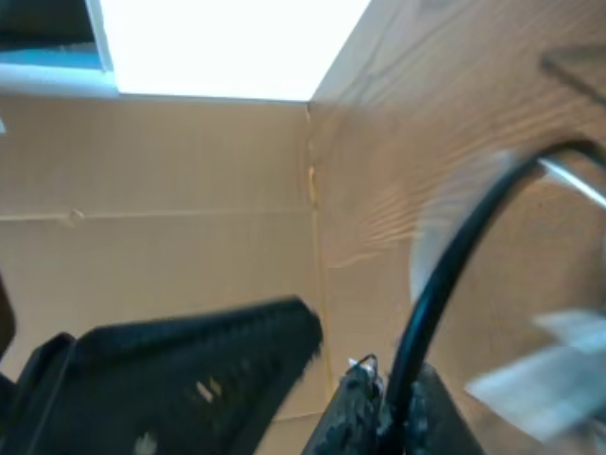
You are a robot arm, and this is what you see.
**Question:** So how far away from us is point column 401, row 319 in this picture in millimetres? Just the number.
**Answer:** 678

**Question:** Of point column 417, row 125 and point column 230, row 56, which lies nearer to the camera?
**Answer:** point column 417, row 125

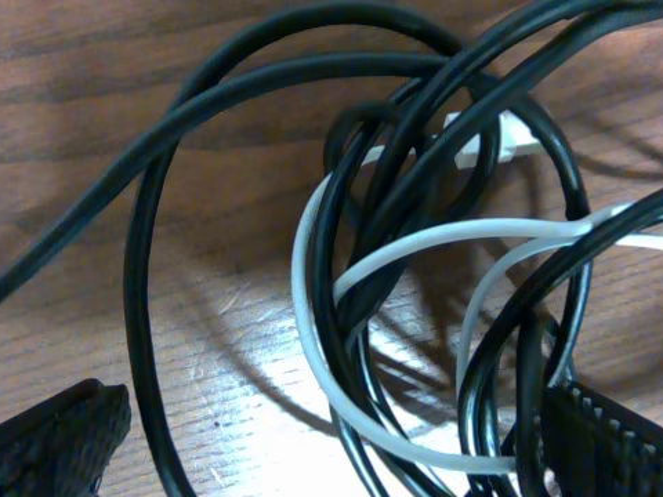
**Question:** So how far away from us is point column 91, row 60 in this picture in millimetres? Just the number.
**Answer:** 106

**Question:** Of point column 86, row 445 and point column 228, row 118, which lies nearer to the camera?
**Answer:** point column 86, row 445

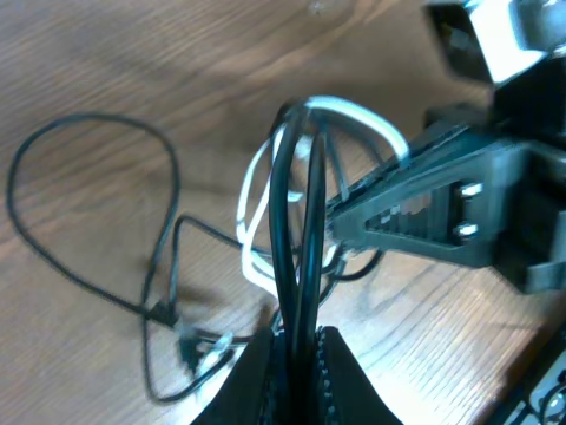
**Question:** So how far away from us is point column 304, row 84 in this picture in millimetres? Just the number.
**Answer:** 393

